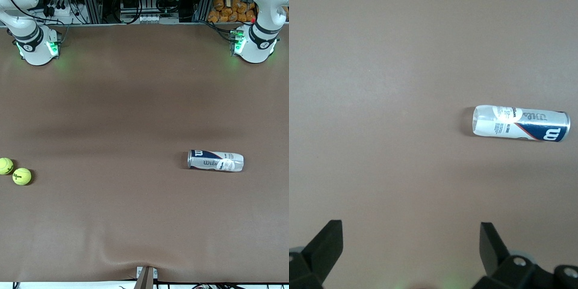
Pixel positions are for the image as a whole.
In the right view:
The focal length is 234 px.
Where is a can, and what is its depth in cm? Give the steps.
Pixel: (521, 123)
Endpoints: (472, 119), (570, 127)
Apparent span = sqrt((570 - 472)^2 + (127 - 119)^2) = 98 px
Physical span: about 22.4 cm
Depth = focal length * physical span / apparent span = 234 * 22.4 / 98 = 53.5 cm
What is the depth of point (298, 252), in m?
0.112
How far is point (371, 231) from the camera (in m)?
0.671
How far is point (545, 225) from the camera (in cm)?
65.0
